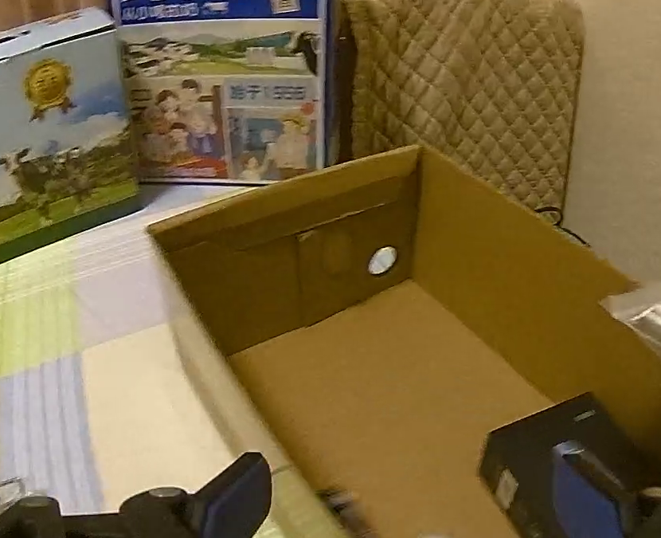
Camera-to-point at 410,25 range?
(A) 68 centimeters (B) 32 centimeters (C) 146 centimeters (D) 312 centimeters
=> (A)
Camera-to-point at 150,470 range?
(A) 51 centimeters (B) 36 centimeters
=> (B)
How far from the camera would you say the point at 69,507 is?
(A) 34 centimeters (B) 17 centimeters
=> (A)
Identify the one closer to the camera: the point at 224,223 or the point at 616,306.
(A) the point at 616,306 (B) the point at 224,223
=> (A)
